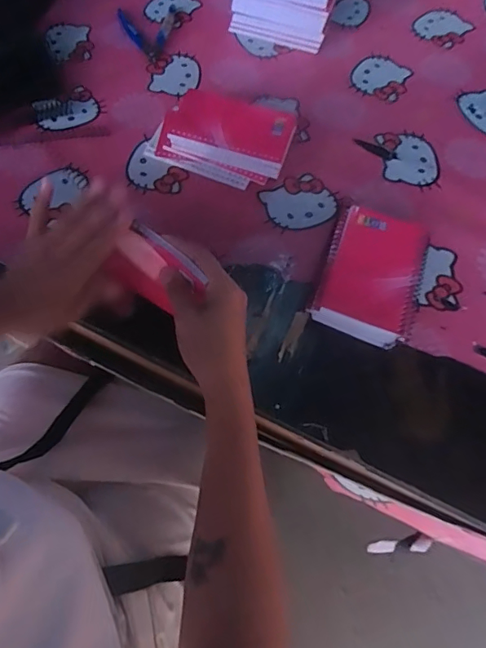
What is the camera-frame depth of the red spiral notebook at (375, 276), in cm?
50.0
